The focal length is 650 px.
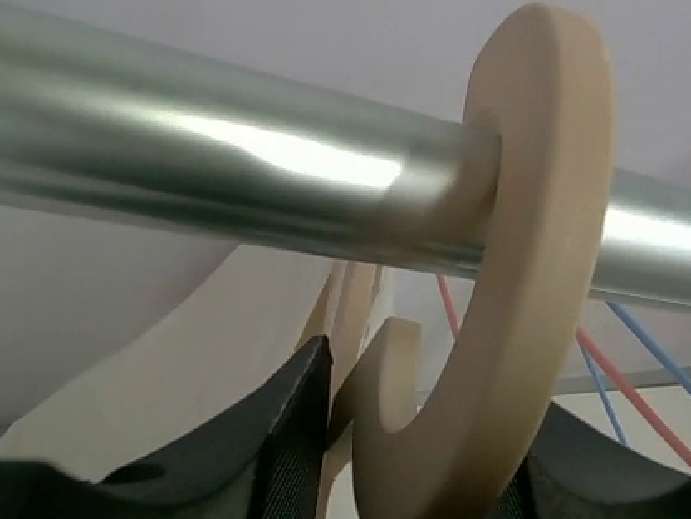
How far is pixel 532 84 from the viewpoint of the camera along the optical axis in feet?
0.244

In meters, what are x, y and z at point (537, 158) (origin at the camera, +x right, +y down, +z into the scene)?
(0.020, -0.011, 0.067)

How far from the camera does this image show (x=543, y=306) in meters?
0.063

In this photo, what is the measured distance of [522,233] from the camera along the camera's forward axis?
0.066 metres

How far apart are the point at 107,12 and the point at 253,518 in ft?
0.885

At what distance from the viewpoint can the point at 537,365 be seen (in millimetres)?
66

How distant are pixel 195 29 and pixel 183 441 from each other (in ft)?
0.835

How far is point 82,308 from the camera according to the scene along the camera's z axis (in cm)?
44.7

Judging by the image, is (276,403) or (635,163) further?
(635,163)

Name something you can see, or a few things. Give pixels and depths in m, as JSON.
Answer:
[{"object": "rail", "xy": [163, 158], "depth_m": 0.073}]

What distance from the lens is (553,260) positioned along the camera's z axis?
6.2 centimetres

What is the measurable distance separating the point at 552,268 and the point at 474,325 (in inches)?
0.63

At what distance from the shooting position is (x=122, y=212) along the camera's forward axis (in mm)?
79

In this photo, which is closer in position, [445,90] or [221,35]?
[221,35]

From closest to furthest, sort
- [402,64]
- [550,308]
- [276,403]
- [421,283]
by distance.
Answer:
[550,308]
[276,403]
[402,64]
[421,283]

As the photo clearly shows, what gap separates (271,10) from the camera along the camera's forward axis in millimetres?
304

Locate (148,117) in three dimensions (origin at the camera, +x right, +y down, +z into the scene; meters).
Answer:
(-0.021, -0.015, 0.072)
